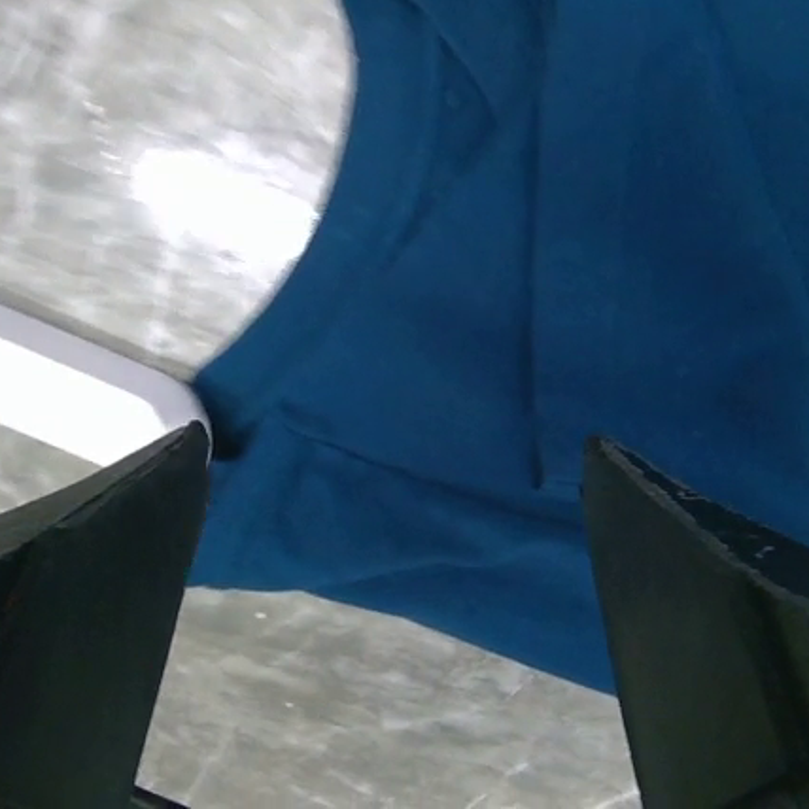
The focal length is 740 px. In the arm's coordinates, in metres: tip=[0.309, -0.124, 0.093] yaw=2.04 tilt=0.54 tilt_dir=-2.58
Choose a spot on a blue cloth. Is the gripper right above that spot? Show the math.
Blue cloth: pixel (675, 148)
Where the gripper would land: (420, 331)
Gap right in the image ~ 0.068 m
Gap up in the image ~ 0.054 m
Image right, in the arm's axes = (cos(yaw), sin(yaw)) = (cos(2.04), sin(2.04)) = (-0.452, 0.892)
Image up, in the arm's axes = (-sin(yaw), cos(yaw)) = (-0.892, -0.452)
Move = gap right * image right + gap up * image up = 0.068 * (-0.452, 0.892) + 0.054 * (-0.892, -0.452) = (-0.079, 0.036) m
Goal = tip + move = (0.309, -0.124) + (-0.079, 0.036) = (0.230, -0.088) m
Length of the move = sqrt((-0.079)**2 + 0.036**2) = 0.087 m
Lined up (within 0.02 m)? 0.087 >= 0.02, so no
